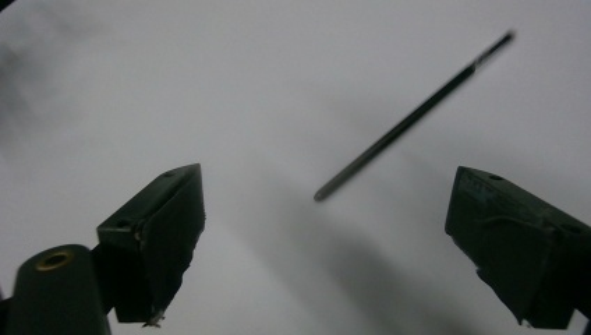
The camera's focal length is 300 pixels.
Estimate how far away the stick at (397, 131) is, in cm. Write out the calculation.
True size ≈ 15.5 cm
Endpoints: (315, 200), (515, 32)
Size in pixels = √((515 − 315)² + (200 − 32)²) = 261 px
Depth = focal length × true size ÷ size in pixels = 300 × 15.5 ÷ 261 = 17.8 cm
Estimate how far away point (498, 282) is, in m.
0.072
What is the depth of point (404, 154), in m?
0.163
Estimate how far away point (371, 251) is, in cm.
14.5
